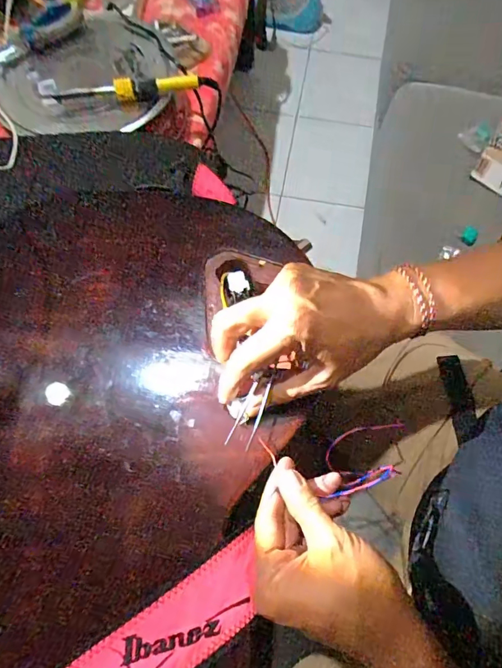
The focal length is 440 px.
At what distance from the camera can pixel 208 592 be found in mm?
284

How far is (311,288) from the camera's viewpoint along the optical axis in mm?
292

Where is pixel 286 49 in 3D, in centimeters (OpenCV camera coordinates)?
(12.5, -95.5, 154.2)

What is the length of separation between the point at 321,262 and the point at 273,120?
48.9cm

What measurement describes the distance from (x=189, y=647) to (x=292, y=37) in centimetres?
180.3

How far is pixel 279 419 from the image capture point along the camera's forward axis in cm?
33.5

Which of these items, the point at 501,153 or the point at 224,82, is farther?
the point at 224,82

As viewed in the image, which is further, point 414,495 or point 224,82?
point 224,82

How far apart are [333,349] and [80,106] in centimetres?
55.8

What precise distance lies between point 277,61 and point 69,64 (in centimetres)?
100.0

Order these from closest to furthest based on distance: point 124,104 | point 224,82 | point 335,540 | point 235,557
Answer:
point 335,540 < point 235,557 < point 124,104 < point 224,82

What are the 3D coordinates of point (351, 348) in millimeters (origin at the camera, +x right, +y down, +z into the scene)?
(69, 10, 294)

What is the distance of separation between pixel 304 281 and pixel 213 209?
0.498 feet

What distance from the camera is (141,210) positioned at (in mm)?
409

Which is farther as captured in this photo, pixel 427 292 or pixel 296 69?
pixel 296 69

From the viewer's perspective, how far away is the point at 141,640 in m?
0.272

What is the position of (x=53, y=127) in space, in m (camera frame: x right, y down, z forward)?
(-0.271, -0.284, 0.649)

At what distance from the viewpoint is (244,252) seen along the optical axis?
1.288 ft

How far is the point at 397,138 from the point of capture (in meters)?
0.897

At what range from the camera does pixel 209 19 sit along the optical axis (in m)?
0.836

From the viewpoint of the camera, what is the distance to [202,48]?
78.3 cm

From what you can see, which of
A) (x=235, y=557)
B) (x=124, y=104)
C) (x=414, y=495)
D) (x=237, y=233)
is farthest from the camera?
(x=124, y=104)

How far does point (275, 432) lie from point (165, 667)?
168 mm
